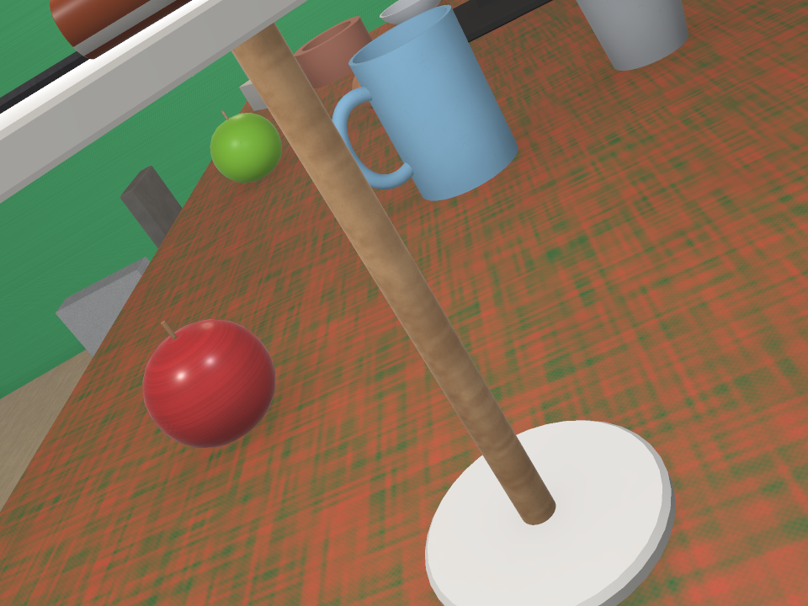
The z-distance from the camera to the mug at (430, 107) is 51.0 cm.
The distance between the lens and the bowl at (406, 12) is 110.1 cm.
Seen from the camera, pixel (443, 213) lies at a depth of 52.9 cm.
